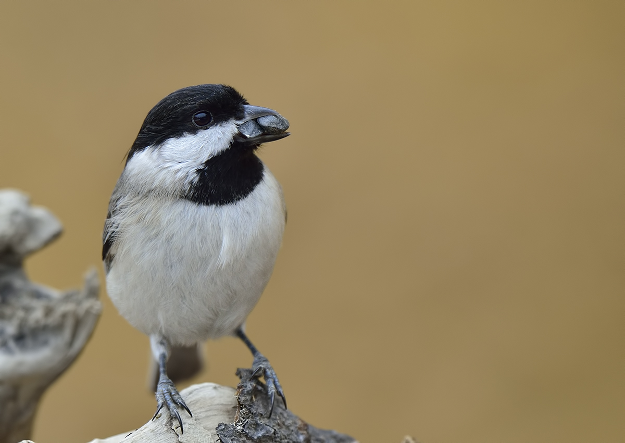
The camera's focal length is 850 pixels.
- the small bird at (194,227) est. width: 5 cm
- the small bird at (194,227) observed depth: 22 cm
